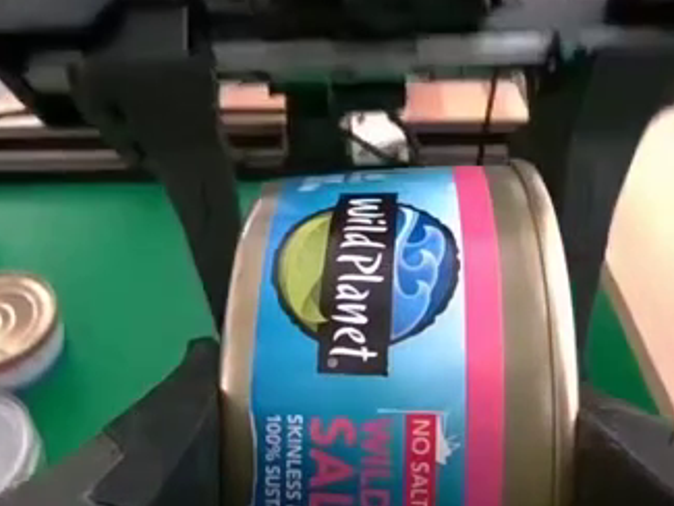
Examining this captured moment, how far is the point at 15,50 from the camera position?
13.5 centimetres

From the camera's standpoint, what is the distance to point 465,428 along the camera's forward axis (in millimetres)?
84

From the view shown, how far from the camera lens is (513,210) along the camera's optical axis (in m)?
0.099

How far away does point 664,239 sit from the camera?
34.3cm

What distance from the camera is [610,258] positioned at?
13.18 inches

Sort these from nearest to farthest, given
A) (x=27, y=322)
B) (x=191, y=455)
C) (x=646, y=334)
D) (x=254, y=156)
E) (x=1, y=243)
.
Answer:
1. (x=191, y=455)
2. (x=646, y=334)
3. (x=27, y=322)
4. (x=1, y=243)
5. (x=254, y=156)

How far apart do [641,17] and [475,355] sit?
10.2 cm

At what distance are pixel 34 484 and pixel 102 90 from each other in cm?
9.6

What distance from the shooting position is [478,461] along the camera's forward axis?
0.084 metres

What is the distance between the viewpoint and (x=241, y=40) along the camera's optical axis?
148mm

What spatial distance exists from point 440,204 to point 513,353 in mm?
25

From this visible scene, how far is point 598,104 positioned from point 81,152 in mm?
572

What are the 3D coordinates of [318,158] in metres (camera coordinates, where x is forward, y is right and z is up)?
(0.621, -0.018, 0.087)

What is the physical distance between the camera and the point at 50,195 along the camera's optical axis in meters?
0.606

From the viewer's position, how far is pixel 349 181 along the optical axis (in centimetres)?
10.9

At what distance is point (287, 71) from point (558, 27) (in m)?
0.062

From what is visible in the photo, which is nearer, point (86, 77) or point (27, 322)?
point (86, 77)

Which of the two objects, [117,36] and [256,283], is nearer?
[256,283]

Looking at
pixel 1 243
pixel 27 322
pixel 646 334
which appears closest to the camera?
pixel 646 334

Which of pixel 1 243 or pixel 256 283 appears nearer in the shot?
pixel 256 283

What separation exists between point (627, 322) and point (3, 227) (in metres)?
0.502

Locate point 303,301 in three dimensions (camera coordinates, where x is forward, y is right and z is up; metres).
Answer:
(0.093, -0.005, -0.007)

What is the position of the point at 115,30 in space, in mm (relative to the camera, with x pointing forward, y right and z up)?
(135, -45, 45)
